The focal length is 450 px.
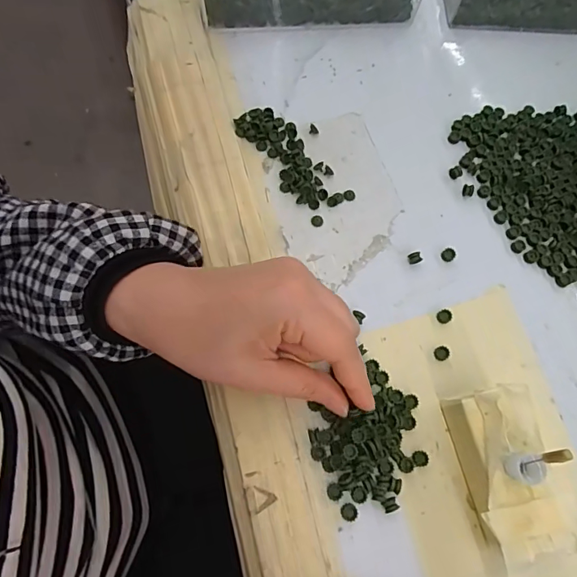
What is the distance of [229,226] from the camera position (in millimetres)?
299

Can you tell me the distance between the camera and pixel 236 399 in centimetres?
27.0

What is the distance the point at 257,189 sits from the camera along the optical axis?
0.314 metres

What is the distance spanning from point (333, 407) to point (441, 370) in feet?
0.263

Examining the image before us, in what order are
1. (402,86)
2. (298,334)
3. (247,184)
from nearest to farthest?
(298,334)
(247,184)
(402,86)

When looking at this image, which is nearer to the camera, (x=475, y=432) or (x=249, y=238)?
(x=475, y=432)

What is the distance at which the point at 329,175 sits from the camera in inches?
12.66

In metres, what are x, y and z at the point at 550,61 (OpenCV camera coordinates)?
(0.220, -0.191, 0.368)

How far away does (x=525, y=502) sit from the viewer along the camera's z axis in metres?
0.231

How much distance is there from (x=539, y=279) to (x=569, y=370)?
6.2 cm

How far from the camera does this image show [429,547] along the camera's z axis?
25.3 centimetres

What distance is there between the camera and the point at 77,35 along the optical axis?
137.3cm

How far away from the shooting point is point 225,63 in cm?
35.0

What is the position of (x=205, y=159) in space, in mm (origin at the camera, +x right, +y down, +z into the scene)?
(-57, -90, 313)

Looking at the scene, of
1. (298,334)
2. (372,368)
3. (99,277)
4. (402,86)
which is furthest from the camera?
(402,86)

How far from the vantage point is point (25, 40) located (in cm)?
142.0

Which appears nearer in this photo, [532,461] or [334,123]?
[532,461]

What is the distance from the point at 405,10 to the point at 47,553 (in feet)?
1.489

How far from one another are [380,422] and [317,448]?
39 millimetres

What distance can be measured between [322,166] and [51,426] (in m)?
0.254

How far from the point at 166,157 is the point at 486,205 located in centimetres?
23.1

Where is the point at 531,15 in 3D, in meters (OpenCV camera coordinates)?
(0.202, -0.228, 0.365)
